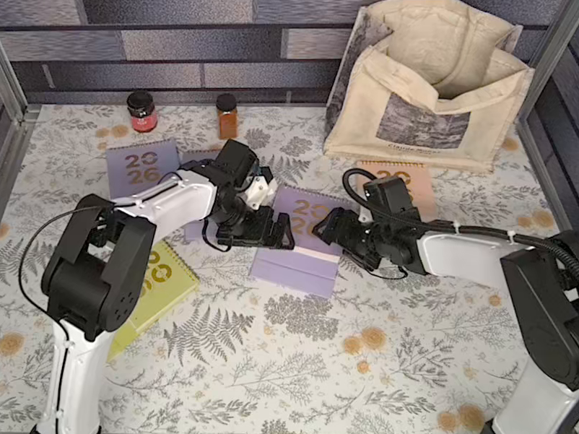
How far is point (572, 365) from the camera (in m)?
0.482
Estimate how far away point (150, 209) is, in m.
0.610
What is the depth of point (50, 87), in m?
1.234
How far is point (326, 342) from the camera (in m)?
0.888
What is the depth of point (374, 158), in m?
1.118
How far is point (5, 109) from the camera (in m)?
1.249
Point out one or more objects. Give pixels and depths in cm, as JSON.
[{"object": "red-labelled dark jar", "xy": [142, 112], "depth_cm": 113.0}, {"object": "beige canvas tote bag", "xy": [440, 80], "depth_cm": 112.2}]
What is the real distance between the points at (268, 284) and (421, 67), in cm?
58.2
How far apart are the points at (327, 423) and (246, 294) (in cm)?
24.7
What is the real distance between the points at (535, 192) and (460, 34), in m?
0.364
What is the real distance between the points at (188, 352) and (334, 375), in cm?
24.4
